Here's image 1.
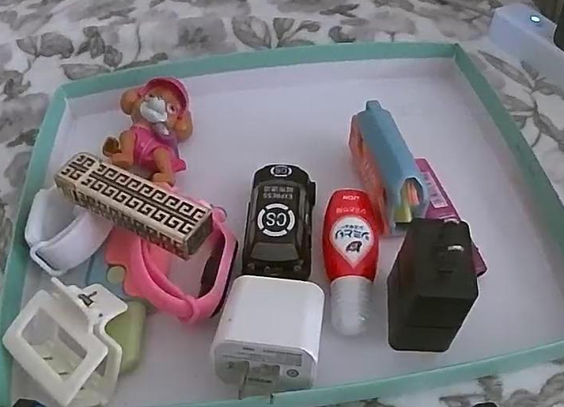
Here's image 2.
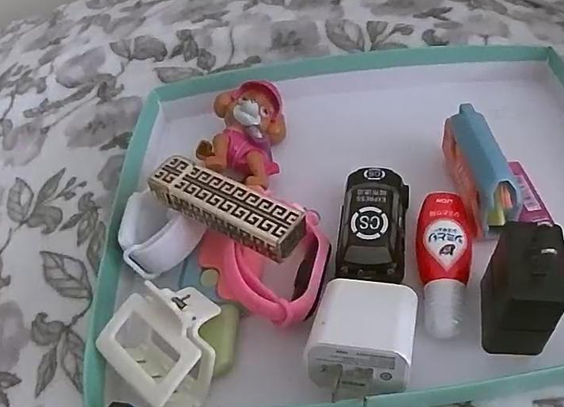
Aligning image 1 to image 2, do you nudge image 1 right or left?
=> Right
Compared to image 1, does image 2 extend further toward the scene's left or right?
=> Left
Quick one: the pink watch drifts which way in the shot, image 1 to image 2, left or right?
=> Right
